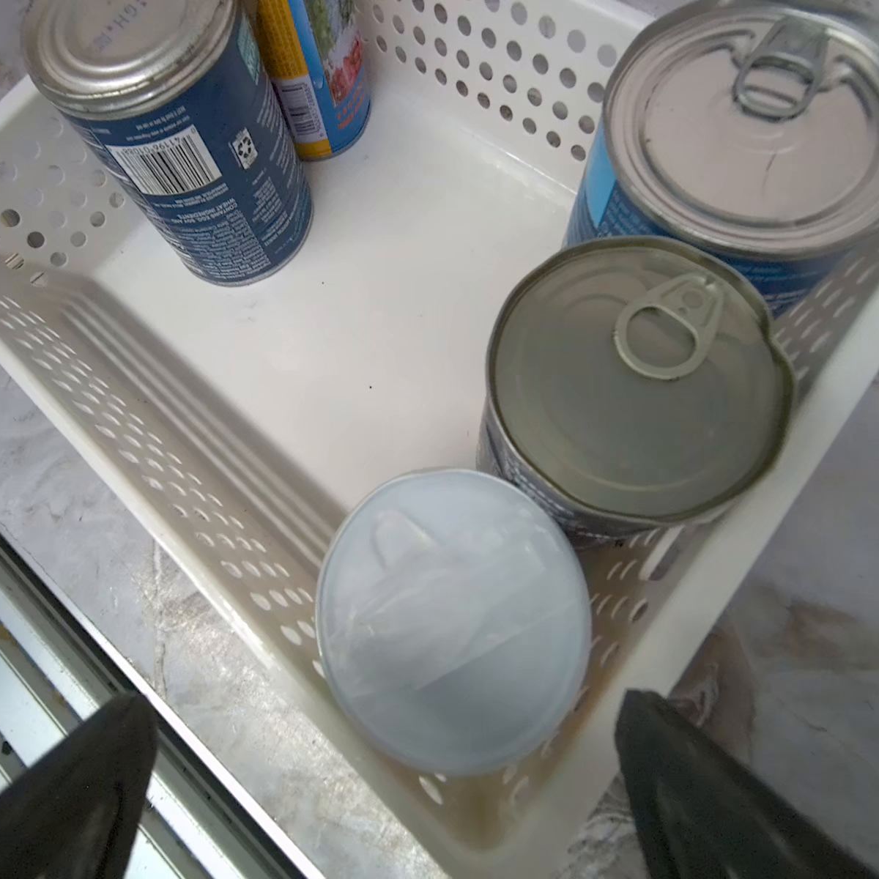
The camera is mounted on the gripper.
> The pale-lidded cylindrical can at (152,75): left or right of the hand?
Confirmed: left.
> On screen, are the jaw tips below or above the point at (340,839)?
The jaw tips appear above the point at (340,839) in the picture.
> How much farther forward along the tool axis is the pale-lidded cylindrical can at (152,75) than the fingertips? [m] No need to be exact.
About 0.15 metres.
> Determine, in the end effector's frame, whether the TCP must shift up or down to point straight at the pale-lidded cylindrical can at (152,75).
It's up in the gripper's frame.
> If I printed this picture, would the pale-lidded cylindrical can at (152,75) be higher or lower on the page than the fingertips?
In the picture, the pale-lidded cylindrical can at (152,75) appears higher than the fingertips.
